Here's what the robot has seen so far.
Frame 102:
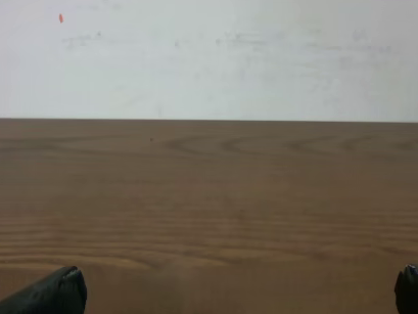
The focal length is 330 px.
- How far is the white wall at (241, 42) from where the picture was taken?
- 22.0 inches
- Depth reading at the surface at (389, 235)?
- 13.8 inches
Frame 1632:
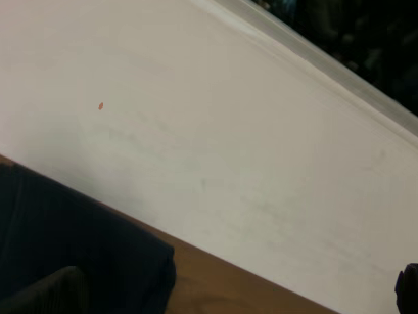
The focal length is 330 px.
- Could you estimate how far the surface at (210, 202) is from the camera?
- 20.6 inches
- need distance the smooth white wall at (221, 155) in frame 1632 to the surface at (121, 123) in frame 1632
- 5.8 inches
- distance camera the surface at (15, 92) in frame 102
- 23.2 inches
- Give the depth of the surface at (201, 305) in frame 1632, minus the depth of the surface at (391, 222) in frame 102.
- 5.4 inches
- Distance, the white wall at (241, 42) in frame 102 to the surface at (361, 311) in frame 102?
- 17.4 inches
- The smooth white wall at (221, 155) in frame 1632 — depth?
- 18.9 inches
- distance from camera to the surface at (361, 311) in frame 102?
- 10.6 inches
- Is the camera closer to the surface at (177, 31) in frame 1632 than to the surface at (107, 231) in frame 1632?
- Yes
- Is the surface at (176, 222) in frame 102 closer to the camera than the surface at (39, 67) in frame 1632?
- Yes
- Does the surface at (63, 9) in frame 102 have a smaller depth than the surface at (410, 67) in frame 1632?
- No
